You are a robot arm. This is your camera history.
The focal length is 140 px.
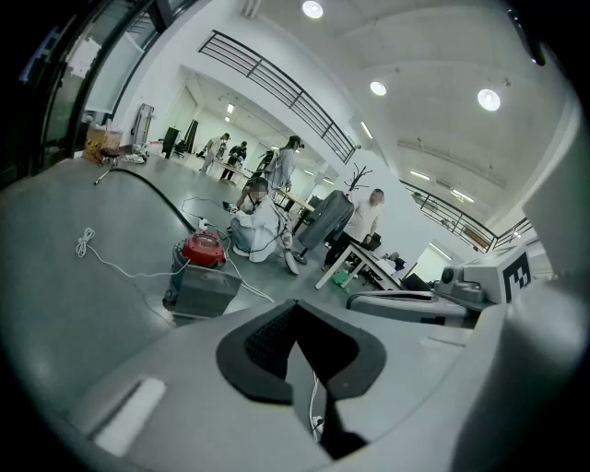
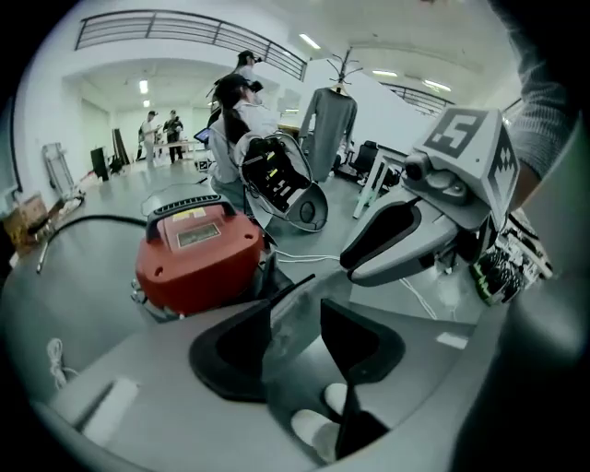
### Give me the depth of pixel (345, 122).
122 centimetres

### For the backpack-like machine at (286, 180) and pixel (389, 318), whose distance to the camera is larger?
the backpack-like machine at (286, 180)

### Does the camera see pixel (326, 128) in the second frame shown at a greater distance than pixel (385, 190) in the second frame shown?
no

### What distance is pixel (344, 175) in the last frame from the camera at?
373 centimetres

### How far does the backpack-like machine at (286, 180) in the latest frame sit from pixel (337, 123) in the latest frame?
106 centimetres

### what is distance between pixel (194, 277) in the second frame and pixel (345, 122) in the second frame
180 centimetres

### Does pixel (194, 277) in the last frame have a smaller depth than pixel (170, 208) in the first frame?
yes

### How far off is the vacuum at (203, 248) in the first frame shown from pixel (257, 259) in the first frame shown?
85 centimetres

